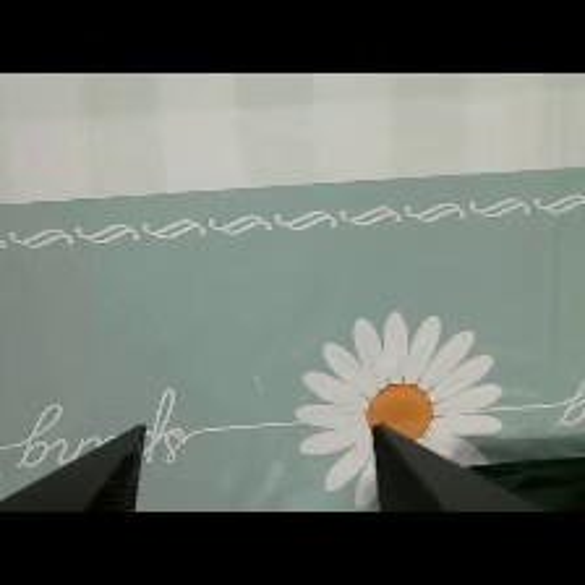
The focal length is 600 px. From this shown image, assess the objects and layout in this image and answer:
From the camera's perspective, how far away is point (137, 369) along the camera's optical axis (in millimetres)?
350

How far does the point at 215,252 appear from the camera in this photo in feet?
1.105

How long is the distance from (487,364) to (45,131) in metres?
0.282

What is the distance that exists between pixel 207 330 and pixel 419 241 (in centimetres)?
13.1

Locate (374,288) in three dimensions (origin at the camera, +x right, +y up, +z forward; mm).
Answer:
(69, 21, 344)

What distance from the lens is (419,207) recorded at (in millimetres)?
335

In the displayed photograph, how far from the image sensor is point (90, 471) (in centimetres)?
15.4

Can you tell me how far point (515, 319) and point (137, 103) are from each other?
0.246 m

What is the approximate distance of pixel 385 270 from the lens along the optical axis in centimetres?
34.2

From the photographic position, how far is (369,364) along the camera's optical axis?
1.162 ft

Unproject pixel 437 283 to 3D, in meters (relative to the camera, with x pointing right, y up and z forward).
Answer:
(0.106, 0.024, 0.345)

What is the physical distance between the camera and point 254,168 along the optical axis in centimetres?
32.7

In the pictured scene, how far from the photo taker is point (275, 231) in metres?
0.335

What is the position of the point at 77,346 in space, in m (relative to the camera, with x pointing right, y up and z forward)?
(-0.102, -0.012, 0.346)

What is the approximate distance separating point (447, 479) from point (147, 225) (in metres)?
0.232

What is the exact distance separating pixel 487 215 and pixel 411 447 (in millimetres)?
209

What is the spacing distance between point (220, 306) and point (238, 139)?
0.304 ft

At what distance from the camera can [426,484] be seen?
0.152m
